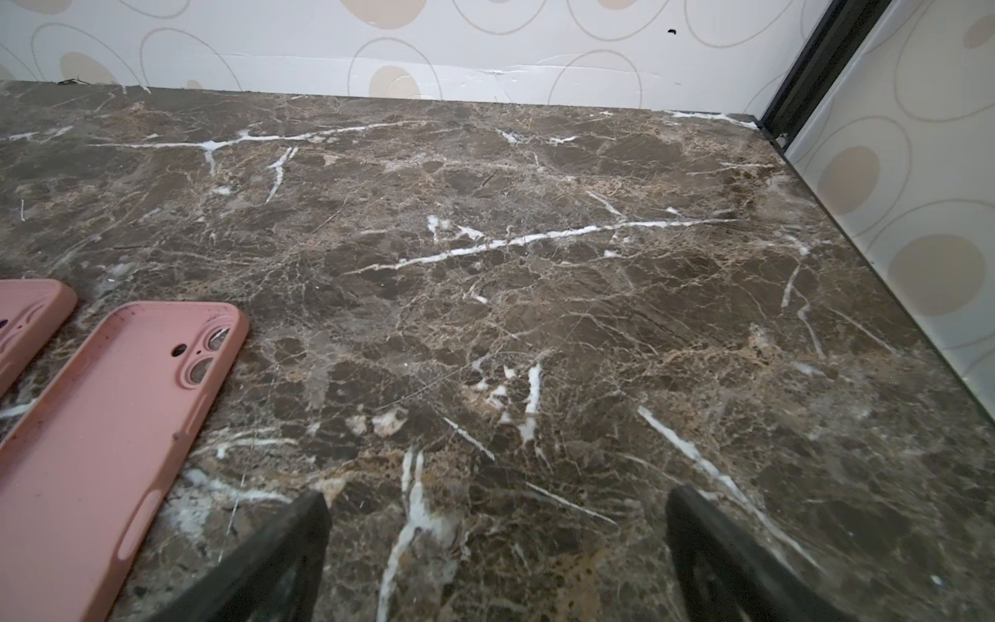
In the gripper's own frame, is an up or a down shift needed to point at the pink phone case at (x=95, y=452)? down
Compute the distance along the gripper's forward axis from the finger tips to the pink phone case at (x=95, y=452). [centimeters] 5.0 centimeters
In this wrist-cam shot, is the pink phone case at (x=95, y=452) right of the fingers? no
